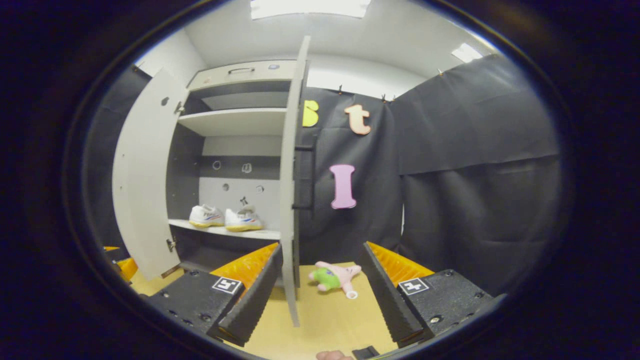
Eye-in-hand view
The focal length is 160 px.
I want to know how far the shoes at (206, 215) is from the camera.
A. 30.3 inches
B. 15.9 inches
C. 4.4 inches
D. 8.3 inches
B.
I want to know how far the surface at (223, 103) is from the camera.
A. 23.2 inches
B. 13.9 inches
A.
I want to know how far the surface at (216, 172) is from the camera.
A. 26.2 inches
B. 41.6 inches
A.
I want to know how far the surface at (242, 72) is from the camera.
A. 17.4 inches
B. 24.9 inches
A.
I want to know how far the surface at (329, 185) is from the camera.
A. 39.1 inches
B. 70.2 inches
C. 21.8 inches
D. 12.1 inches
A.
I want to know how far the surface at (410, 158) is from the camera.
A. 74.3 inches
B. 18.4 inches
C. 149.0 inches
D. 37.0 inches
D.
